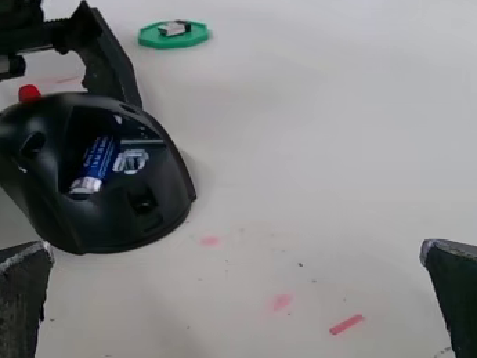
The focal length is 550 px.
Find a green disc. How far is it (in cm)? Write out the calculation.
Pixel: (152, 35)
Edge pixels: (138, 37), (208, 31)
Apparent size = √((208 - 138)² + (37 - 31)²) = 70 px
Physical size ≈ 4.5 cm
Distance from the camera = focal length · physical size / apparent size = 550 · 4.5 / 70 = 35.4 cm
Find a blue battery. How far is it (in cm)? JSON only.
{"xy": [100, 152], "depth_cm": 19.1}
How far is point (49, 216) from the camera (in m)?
0.184
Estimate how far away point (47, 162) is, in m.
0.187
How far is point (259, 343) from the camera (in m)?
0.142
